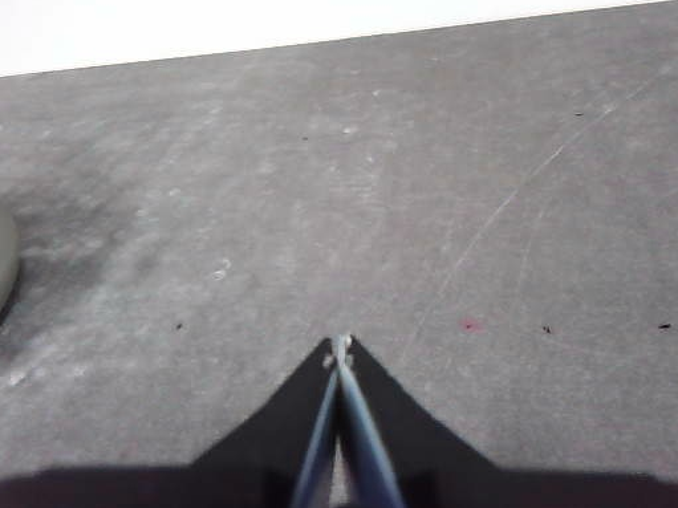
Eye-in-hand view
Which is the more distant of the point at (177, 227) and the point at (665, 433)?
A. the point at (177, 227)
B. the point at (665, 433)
A.

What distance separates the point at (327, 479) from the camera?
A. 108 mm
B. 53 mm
A.

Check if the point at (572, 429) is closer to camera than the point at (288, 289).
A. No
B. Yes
B.

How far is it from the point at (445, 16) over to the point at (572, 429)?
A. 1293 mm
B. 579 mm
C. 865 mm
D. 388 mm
B.

